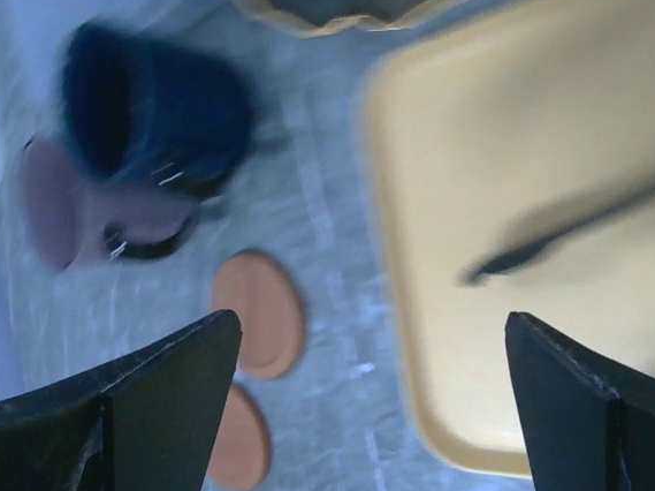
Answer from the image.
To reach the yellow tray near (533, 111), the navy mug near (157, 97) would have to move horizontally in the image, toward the right.
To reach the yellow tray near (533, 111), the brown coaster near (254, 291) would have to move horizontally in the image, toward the right.
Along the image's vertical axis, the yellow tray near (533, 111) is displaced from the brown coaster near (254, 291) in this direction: up.
